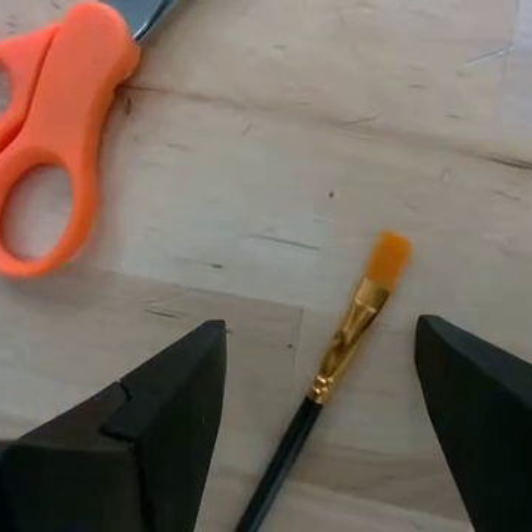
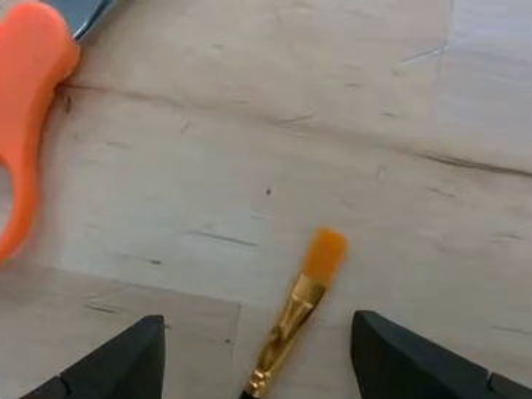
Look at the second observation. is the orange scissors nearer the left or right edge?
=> Left.
